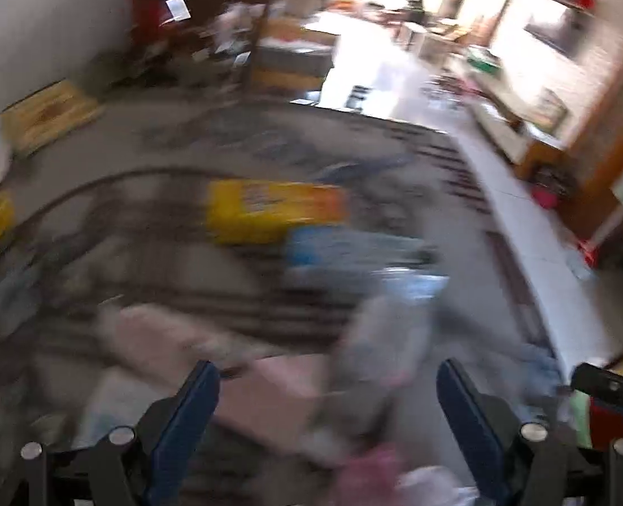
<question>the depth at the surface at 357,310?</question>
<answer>326 mm</answer>
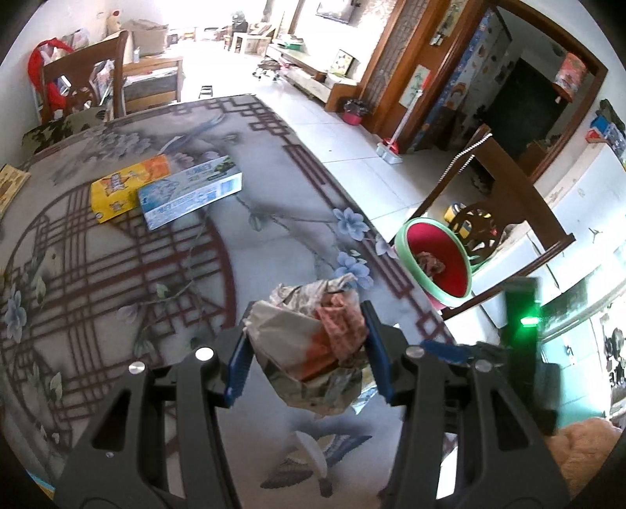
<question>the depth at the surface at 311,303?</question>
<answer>106 mm</answer>
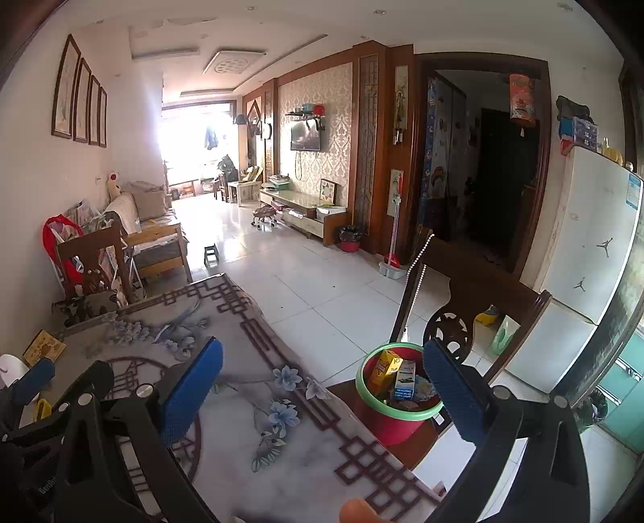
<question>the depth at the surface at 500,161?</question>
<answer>2669 mm</answer>
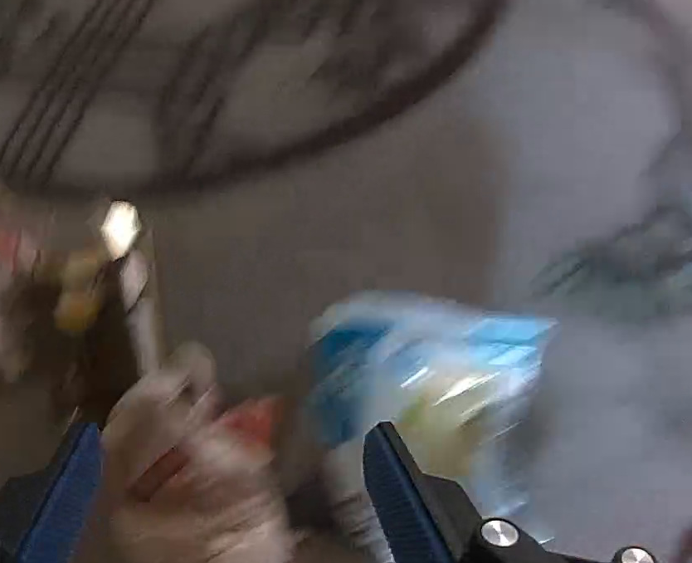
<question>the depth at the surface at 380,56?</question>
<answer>239 mm</answer>
